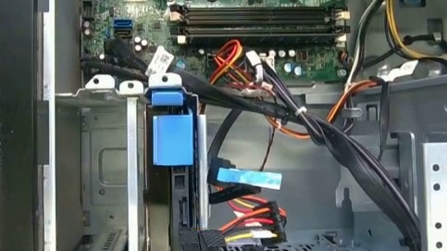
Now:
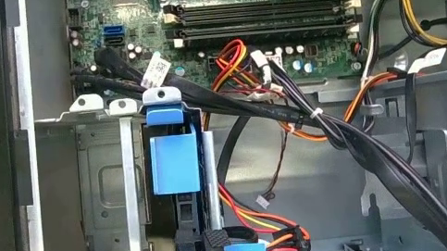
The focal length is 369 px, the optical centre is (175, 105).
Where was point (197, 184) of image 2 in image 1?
[190, 159]
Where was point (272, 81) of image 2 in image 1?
[263, 79]
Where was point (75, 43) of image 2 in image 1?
[86, 32]
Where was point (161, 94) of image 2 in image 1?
[165, 79]
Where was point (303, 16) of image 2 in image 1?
[297, 23]
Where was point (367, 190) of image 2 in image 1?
[342, 184]
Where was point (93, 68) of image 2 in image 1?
[102, 56]
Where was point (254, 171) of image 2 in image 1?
[242, 162]
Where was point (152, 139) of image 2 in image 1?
[155, 117]
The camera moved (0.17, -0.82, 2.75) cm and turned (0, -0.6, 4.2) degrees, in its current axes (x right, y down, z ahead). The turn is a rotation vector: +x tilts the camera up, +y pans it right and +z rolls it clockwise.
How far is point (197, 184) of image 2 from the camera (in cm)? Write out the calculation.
In image 1: (190, 159)
Lens distortion: small
Corrected for the turn = (190, 159) rotated by (0, 0.6, -4.2) degrees = (198, 158)
Parallax in y = 158 - 184 = -26 px
Pixels from centre = 158 - 105 = 53 px
Depth = (focal length * move down - pixels from centre * move ahead) / parallax = (369 * (-0.82) - 53 * 2.75) / (-26) = (-302.58 - 145.75) / (-26) = -448.33 / (-26) = 17.2 cm
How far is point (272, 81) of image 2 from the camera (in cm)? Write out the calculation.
In image 1: (263, 79)
Lens distortion: small
Corrected for the turn = (263, 79) rotated by (0, 0.6, -4.2) degrees = (265, 72)
Parallax in y = 72 - 81 = -9 px, too small to triangulate
Depth ~ 26.2 cm
